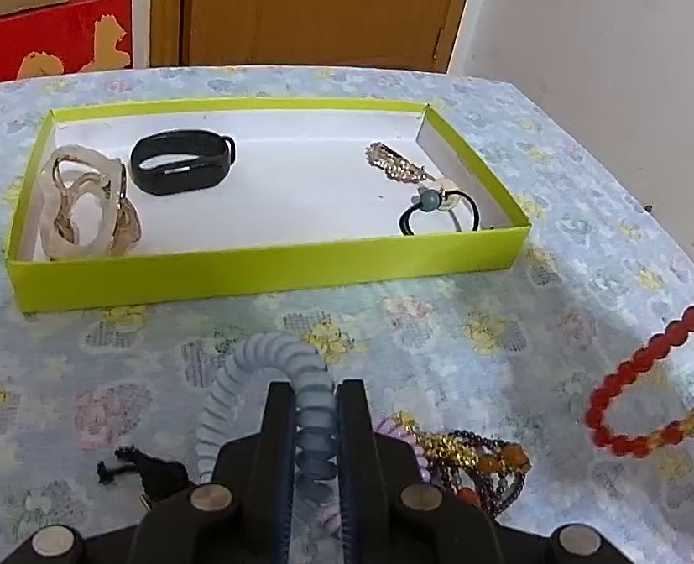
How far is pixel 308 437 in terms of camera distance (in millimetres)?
117

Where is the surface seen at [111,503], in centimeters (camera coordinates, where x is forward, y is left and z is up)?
(16.4, 8.5, -8.3)

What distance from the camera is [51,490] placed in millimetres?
160

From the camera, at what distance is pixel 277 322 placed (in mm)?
243

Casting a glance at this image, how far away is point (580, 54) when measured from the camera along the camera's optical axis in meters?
1.180

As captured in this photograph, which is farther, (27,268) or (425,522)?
(27,268)

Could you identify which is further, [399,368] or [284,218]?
[284,218]

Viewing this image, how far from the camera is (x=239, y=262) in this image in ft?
0.761

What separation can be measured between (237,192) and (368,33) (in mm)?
1081

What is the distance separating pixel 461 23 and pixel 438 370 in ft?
4.740

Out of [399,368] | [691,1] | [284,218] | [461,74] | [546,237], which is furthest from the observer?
[461,74]

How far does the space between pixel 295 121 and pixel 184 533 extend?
0.324 m

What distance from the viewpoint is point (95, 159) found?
24.8 centimetres

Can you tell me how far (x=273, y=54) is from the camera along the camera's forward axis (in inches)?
42.41

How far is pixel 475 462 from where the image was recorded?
0.199 meters

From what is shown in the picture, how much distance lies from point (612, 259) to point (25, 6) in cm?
81.3

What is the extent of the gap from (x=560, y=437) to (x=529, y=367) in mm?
42

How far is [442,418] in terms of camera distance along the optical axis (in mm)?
221

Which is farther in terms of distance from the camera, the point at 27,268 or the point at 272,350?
the point at 27,268

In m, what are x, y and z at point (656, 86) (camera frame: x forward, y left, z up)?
(1.034, -0.767, 0.466)

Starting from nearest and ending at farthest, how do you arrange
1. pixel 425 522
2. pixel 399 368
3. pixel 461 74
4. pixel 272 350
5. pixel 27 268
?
pixel 425 522 < pixel 272 350 < pixel 27 268 < pixel 399 368 < pixel 461 74

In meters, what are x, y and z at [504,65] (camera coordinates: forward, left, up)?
(1.400, -0.481, 0.642)

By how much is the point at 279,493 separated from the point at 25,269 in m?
0.177
